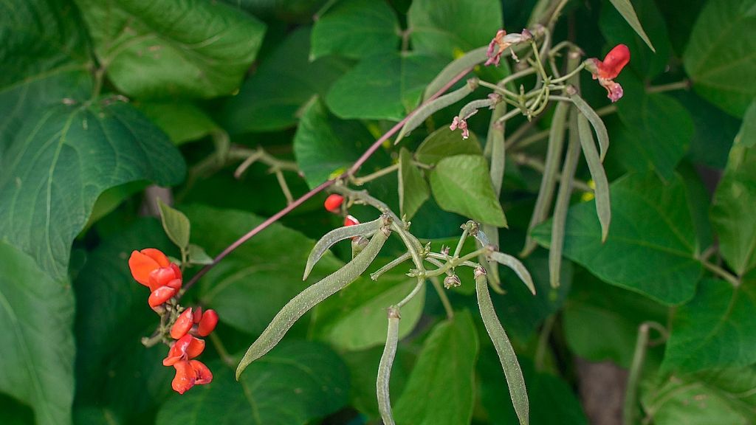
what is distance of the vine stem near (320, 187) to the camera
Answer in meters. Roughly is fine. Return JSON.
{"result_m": 0.56}
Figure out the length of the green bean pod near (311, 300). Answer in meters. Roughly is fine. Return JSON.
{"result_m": 0.08}
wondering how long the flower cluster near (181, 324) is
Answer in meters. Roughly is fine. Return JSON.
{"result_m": 0.07}
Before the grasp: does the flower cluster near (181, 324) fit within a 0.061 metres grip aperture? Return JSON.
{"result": true}
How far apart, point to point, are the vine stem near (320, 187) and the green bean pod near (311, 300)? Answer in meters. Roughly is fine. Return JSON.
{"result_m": 0.13}
